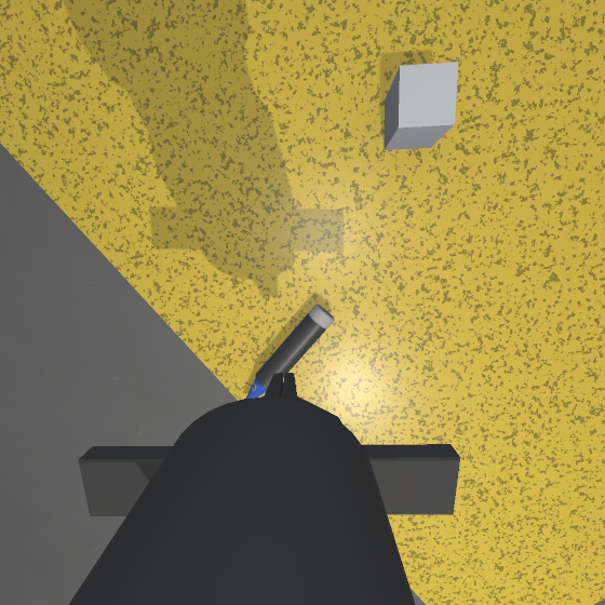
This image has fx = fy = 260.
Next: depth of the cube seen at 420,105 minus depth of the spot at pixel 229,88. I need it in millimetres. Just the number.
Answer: -30
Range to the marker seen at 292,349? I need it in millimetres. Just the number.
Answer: 179
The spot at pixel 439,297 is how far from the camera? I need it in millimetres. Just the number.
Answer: 186
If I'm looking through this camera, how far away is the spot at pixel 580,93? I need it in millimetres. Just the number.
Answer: 162
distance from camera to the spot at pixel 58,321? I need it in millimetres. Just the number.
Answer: 204
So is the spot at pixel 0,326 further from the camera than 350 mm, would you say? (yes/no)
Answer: No
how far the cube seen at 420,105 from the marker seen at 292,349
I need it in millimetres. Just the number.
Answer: 158
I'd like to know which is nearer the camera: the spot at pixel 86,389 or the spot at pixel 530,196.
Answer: spot at pixel 530,196
